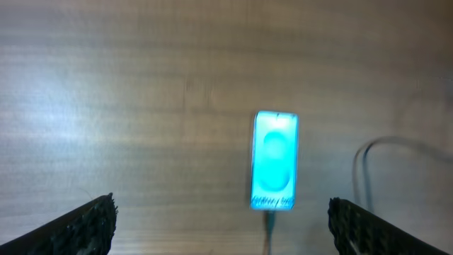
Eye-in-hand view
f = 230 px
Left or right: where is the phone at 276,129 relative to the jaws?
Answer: right
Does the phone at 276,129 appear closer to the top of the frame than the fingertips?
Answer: yes
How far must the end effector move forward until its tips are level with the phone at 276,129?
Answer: 24.9 centimeters
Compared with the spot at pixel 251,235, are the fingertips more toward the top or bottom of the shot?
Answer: top
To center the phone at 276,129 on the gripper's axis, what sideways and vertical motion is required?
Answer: 7.7 centimeters to the right / 8.8 centimeters down
